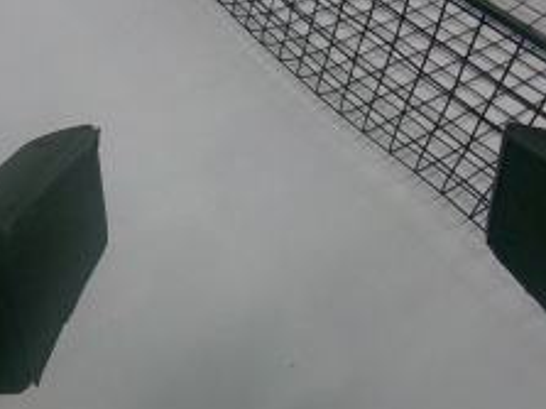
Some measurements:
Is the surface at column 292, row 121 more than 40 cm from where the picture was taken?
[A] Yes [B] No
[B]
